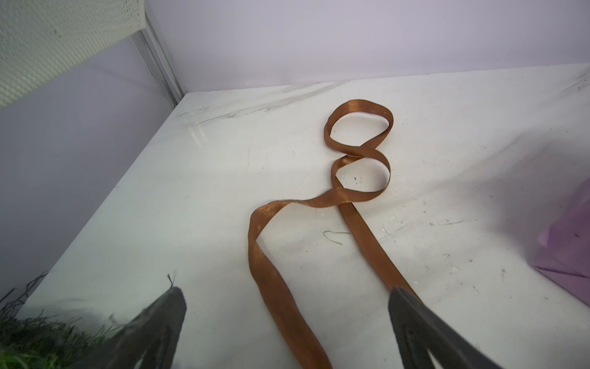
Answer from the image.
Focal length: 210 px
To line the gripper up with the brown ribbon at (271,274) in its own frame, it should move 1.5 cm to the left and 5.0 cm down.
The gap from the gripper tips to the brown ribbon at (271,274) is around 7.6 cm.
